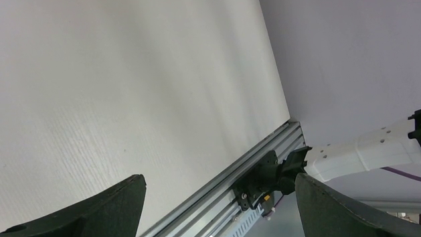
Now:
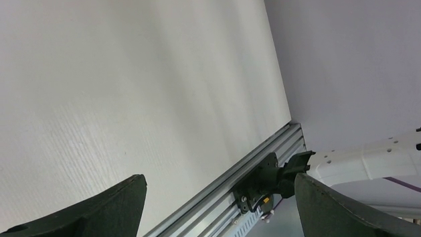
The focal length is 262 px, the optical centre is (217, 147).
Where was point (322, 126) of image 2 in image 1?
[321, 123]
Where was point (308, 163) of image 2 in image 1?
[305, 159]
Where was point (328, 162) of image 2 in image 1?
[325, 156]
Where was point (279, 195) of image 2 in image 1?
[279, 192]
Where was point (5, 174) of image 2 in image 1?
[7, 170]
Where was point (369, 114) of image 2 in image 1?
[367, 110]
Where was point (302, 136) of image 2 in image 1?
[301, 135]
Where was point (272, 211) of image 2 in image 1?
[273, 208]
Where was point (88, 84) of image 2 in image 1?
[87, 84]
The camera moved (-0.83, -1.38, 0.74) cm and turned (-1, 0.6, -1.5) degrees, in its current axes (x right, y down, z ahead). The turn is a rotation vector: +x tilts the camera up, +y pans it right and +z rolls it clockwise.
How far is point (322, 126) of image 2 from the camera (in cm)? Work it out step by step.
Same point in image 1: (321, 123)
Lens distortion: small
With the camera's turn undone = (321, 123) rotated by (1, -0.6, 1.5) degrees = (319, 121)
Disparity in y = 121 - 126 = -5 px, too small to triangulate
Estimated depth ~ 82.2 cm
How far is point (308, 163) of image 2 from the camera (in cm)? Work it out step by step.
Same point in image 1: (305, 159)
Lens distortion: small
With the camera's turn undone = (305, 159) rotated by (1, -0.6, 1.5) degrees = (302, 157)
Disparity in x = 302 - 308 = -6 px, too small to triangulate
Estimated depth ~ 52.5 cm
